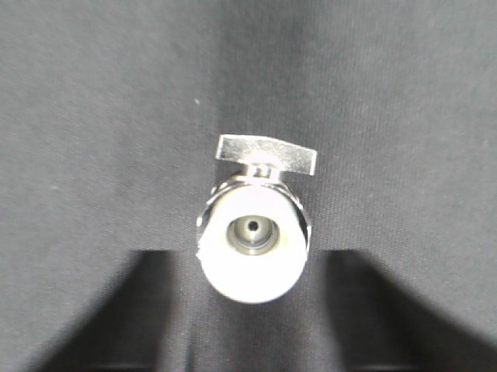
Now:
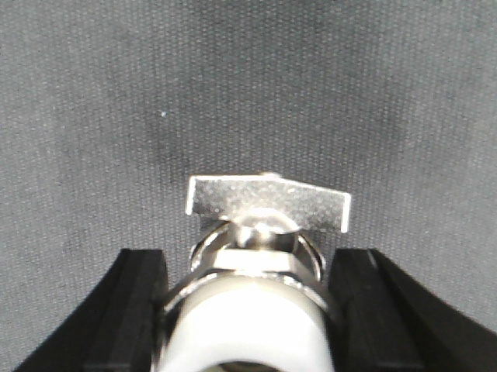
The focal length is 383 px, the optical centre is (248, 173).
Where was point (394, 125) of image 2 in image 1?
[348, 118]
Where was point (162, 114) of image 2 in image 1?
[196, 101]
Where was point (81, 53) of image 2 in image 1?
[148, 58]
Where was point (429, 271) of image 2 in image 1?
[373, 225]
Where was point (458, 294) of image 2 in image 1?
[395, 244]
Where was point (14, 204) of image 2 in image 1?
[83, 158]
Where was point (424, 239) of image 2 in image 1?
[369, 201]
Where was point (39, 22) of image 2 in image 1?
[123, 37]
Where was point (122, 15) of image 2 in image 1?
[178, 37]
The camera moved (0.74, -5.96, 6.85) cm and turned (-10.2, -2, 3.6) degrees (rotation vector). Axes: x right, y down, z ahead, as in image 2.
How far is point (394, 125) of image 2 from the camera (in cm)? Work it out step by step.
In image 1: (348, 118)
Lens distortion: small
With the camera's turn undone = (348, 118) rotated by (10.2, 2, -3.6) degrees = (361, 38)
Shift in y = 38 - 125 = -87 px
Pixels from centre = 38 - 173 = -135 px
Depth = (focal length * move down - pixels from centre * move ahead) / shift = (383 * (-5.96) - (-135) * 6.85) / (-87) = (-2282.68 - (-924.75)) / (-87) = -1357.93 / (-87) = 15.6 cm
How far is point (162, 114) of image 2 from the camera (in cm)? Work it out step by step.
In image 1: (196, 101)
Lens distortion: small
With the camera's turn undone = (196, 101) rotated by (10.2, 2, -3.6) degrees = (200, 31)
Shift in y = 31 - 114 = -83 px
Pixels from centre = 31 - 173 = -142 px
Depth = (focal length * move down - pixels from centre * move ahead) / shift = (383 * (-5.96) - (-142) * 6.85) / (-83) = (-2282.68 - (-972.7)) / (-83) = -1309.98 / (-83) = 15.8 cm
